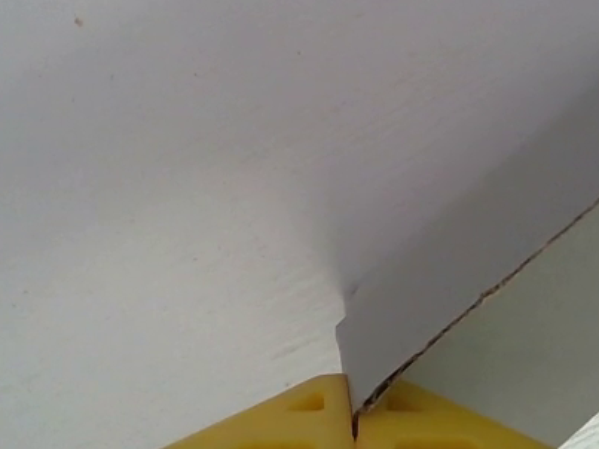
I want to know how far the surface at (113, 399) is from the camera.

222 mm

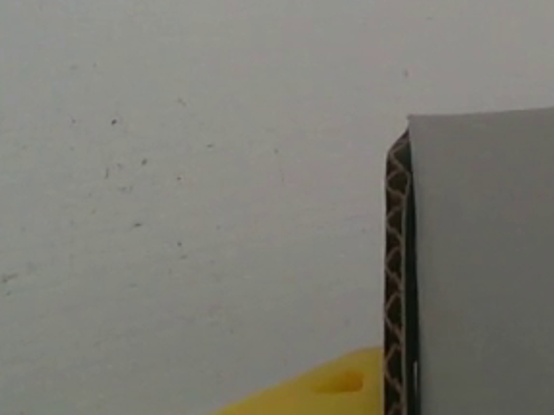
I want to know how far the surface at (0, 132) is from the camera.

142 mm

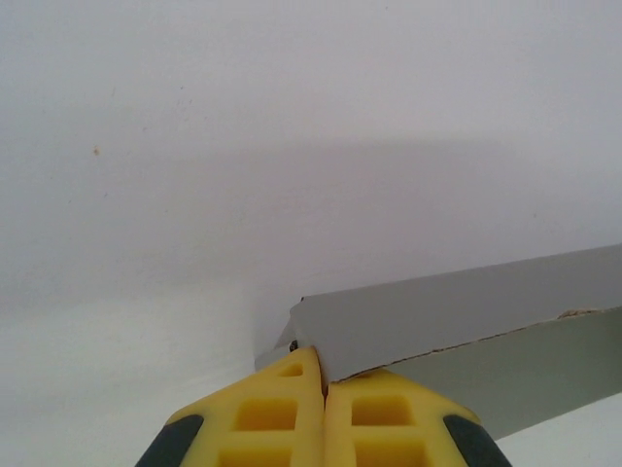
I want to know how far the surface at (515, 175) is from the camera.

259 mm

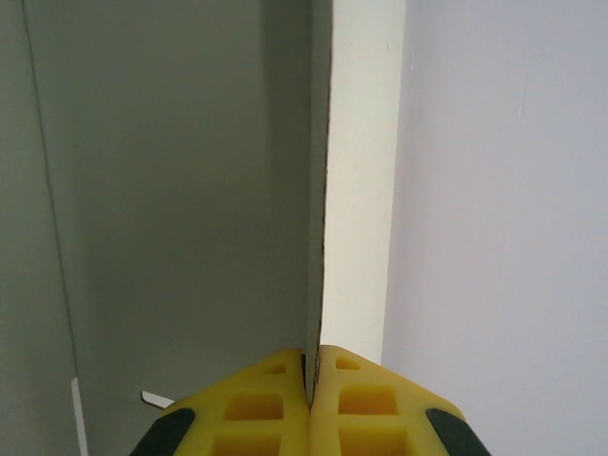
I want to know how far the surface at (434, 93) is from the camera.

412 mm

